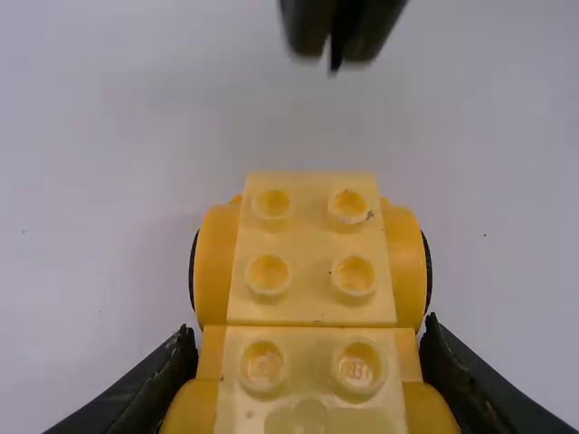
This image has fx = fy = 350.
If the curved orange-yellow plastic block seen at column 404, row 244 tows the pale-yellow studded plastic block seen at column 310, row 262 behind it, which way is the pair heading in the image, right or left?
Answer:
right
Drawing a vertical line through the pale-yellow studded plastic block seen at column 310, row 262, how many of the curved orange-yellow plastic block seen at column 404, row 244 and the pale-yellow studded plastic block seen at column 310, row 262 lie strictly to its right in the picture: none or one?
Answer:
one
